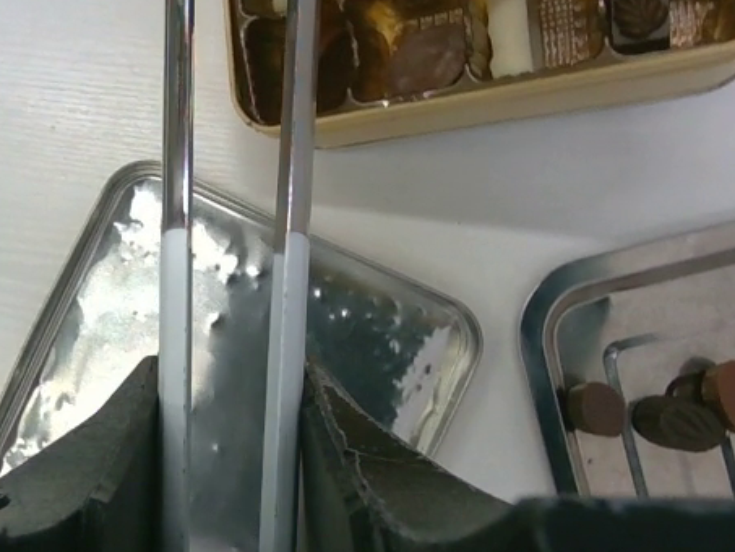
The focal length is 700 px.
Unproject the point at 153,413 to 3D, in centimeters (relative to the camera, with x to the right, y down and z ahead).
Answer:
(-3.3, 2.1, 10.4)

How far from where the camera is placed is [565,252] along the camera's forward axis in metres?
0.349

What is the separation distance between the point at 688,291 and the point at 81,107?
11.65 inches

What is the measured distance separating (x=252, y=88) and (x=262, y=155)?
5.0cm

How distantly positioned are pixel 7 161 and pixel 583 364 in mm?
284

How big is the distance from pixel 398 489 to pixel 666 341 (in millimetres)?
305

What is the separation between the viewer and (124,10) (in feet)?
1.039

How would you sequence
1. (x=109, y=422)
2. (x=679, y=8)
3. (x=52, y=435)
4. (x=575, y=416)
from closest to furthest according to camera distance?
(x=109, y=422), (x=679, y=8), (x=52, y=435), (x=575, y=416)

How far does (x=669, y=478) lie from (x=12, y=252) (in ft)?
1.054

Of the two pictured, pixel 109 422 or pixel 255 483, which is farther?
pixel 255 483

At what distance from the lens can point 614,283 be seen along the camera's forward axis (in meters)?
0.348

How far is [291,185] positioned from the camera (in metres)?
0.122

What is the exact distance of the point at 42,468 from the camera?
0.081m

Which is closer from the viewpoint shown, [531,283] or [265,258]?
[265,258]

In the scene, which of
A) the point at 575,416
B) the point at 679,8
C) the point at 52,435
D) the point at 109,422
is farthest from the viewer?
the point at 575,416

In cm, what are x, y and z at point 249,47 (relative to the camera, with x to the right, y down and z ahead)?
(-4.8, -9.1, 27.7)

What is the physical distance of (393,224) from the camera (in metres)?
0.334

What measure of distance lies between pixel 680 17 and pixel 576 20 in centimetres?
3.2

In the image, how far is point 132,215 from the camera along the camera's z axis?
31.1cm

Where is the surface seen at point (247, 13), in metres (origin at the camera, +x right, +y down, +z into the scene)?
(-0.048, -0.105, 0.278)

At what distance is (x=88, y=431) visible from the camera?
0.095 metres

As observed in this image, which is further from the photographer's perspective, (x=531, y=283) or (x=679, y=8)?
(x=531, y=283)

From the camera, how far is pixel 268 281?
320 millimetres
